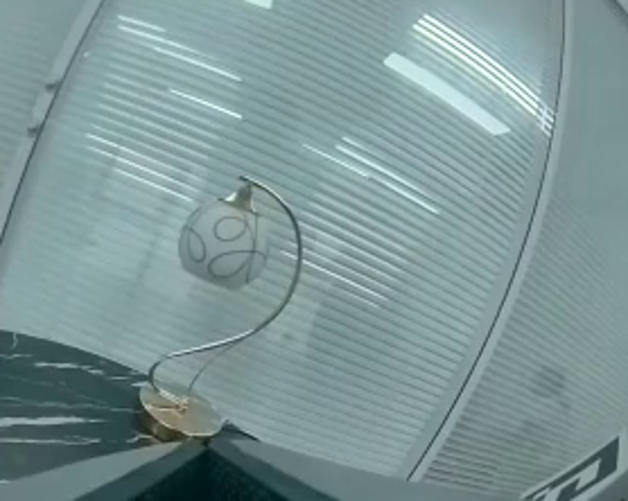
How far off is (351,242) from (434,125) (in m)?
0.329

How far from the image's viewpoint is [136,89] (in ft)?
1.854

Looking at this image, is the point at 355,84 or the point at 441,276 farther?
the point at 441,276

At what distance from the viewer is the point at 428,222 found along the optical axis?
766 millimetres

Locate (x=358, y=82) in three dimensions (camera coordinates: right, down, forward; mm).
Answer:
(104, -350, 701)

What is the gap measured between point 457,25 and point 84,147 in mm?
898

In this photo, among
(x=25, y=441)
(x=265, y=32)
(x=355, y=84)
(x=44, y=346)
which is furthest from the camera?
(x=355, y=84)

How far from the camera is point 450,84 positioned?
0.769m

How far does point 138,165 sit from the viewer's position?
1.894 ft

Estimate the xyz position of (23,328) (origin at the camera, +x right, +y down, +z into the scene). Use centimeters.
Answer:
(-57.9, 16.1, 51.4)

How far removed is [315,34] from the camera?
0.668 metres

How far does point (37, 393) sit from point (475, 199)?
93.6 centimetres

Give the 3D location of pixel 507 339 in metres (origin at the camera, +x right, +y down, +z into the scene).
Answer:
(0.498, 0.216, 0.851)

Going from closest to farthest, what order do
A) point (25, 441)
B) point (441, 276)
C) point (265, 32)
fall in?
point (25, 441) < point (265, 32) < point (441, 276)

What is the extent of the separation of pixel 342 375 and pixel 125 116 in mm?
700

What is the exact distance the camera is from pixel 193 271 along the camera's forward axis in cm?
44.3

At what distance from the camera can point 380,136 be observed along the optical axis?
0.722m

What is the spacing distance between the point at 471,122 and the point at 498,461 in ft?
2.984

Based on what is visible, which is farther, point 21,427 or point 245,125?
point 245,125

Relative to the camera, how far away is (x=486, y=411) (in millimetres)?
854

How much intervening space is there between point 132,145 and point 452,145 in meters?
0.686

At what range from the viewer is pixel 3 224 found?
481mm

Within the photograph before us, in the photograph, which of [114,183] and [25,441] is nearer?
[25,441]
